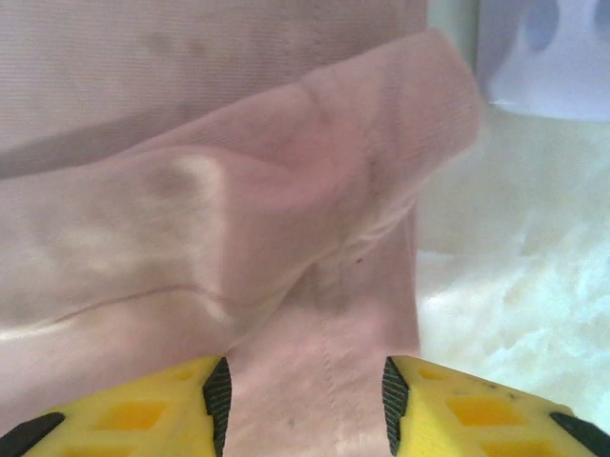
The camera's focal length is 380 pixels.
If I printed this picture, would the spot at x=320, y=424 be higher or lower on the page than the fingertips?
lower
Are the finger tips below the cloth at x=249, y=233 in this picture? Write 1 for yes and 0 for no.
1
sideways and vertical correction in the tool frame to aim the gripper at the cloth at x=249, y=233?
left: 14 millimeters and up: 34 millimeters
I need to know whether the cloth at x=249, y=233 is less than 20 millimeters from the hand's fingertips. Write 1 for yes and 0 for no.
0
